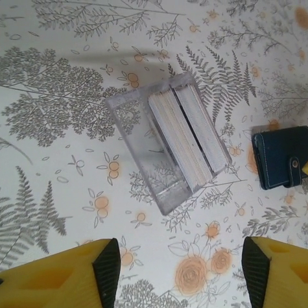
In the gripper's forward direction, the gap from the tips to the card holder at 282,156 measures 23.7 cm.
Relative to the jaws, the side-to-side position of the credit cards at 184,133 is 0.4 cm to the right.
In this image, the card holder at 282,156 sits on the gripper's right.
In this image, the depth of the credit cards at 184,133 is roughly 21.3 cm.
